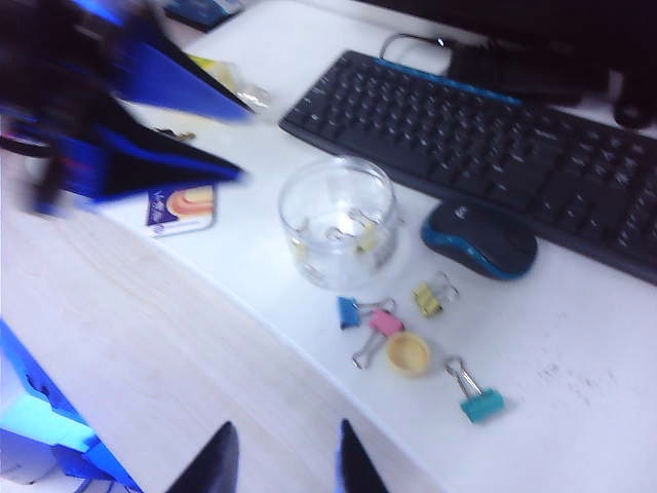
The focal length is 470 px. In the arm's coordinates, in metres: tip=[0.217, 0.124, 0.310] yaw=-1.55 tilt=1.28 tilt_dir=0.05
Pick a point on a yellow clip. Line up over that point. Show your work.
Yellow clip: at (429, 305)
Spot straight below the gripper: below the image
Gap right in the image ≈ 0.062 m
Gap up in the image ≈ 0.182 m
Image right, in the arm's axes = (cos(yaw), sin(yaw)) = (cos(-1.55), sin(-1.55)) = (0.021, -1.000)
Image up, in the arm's axes = (-sin(yaw), cos(yaw)) = (1.000, 0.021)
Move = gap right × image right + gap up × image up = 0.062 × (0.021, -1.000) + 0.182 × (1.000, 0.021) = (0.183, -0.058) m
New position = tip + move = (0.217, 0.124) + (0.183, -0.058) = (0.400, 0.066) m
Distance to move = √(0.183² + (-0.058)²) = 0.192 m
Lined up before moving (within 0.02 m)? 0.192 ≥ 0.02, so no
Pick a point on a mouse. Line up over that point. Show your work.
Mouse: at (479, 236)
Spot straight below the gripper: below the image
Gap right in the image ≈ 0.106 m
Gap up in the image ≈ 0.228 m
Image right, in the arm's axes = (cos(yaw), sin(yaw)) = (cos(-1.55), sin(-1.55)) = (0.021, -1.000)
Image up, in the arm's axes = (-sin(yaw), cos(yaw)) = (1.000, 0.021)
Move = gap right × image right + gap up × image up = 0.106 × (0.021, -1.000) + 0.228 × (1.000, 0.021) = (0.230, -0.101) m
New position = tip + move = (0.217, 0.124) + (0.230, -0.101) = (0.447, 0.023) m
Distance to move = √(0.230² + (-0.101)²) = 0.251 m
Lined up before moving (within 0.02 m)? 0.251 ≥ 0.02, so no
